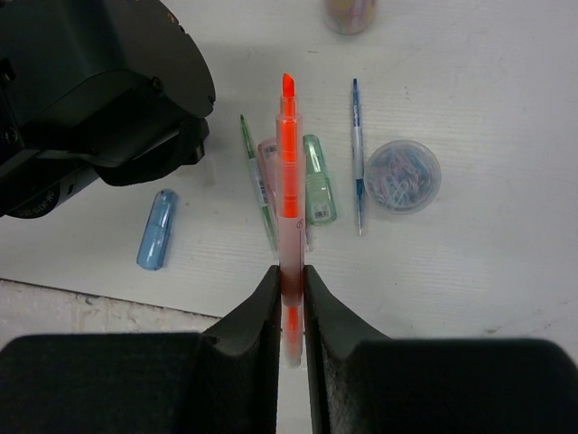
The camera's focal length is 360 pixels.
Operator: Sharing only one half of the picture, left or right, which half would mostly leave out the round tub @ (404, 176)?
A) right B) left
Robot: B) left
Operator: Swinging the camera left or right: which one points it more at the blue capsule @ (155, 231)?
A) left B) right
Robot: A) left
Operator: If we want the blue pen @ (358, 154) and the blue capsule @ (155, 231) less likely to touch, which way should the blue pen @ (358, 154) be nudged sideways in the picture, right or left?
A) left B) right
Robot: B) right
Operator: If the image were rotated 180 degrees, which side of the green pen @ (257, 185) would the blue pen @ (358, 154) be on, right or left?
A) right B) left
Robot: B) left
